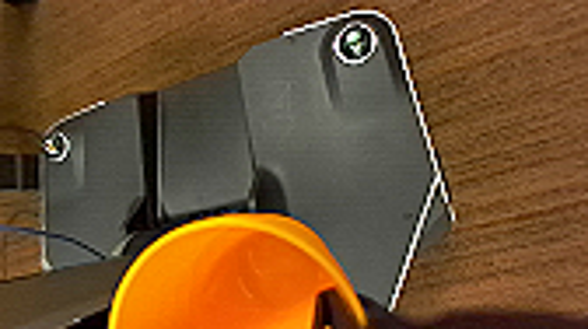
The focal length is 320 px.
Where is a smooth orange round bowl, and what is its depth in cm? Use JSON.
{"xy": [236, 271], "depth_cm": 16.3}
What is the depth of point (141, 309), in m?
0.113
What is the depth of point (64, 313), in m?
0.181
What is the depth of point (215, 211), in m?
0.488
